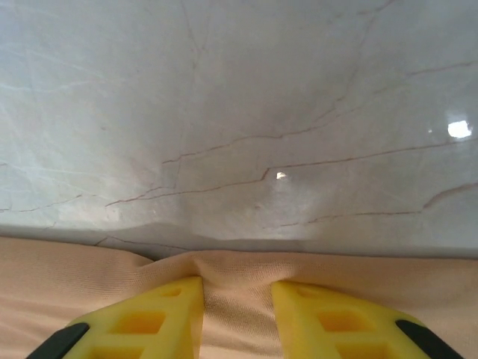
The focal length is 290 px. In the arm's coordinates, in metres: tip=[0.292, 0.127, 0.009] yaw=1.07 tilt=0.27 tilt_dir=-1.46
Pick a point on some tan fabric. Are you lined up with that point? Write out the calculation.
Tan fabric: at (54, 283)
Going straight down, the gripper lands at: (240, 291)
Gap right in the picture ≈ -0.066 m
Gap up in the picture ≈ -0.006 m (measured parallel to the ground, though from here the point appears above the landing spot)
Picture right, in the arm's axes = (cos(yaw), sin(yaw)) = (cos(1.07), sin(1.07)) = (0.480, 0.877)
Picture up, in the arm's axes = (-sin(yaw), cos(yaw)) = (-0.877, 0.480)
Move = gap right * picture right + gap up * picture up = -0.066 * (0.480, 0.877) + (-0.006) * (-0.877, 0.480) = (-0.026, -0.061) m
Goal = tip + move = (0.292, 0.127) + (-0.026, -0.061) = (0.266, 0.066) m
Distance to move = sqrt((-0.026)^2 + (-0.061)^2) = 0.066 m
Lined up (within 0.02 m)? 0.066 >= 0.02, so no
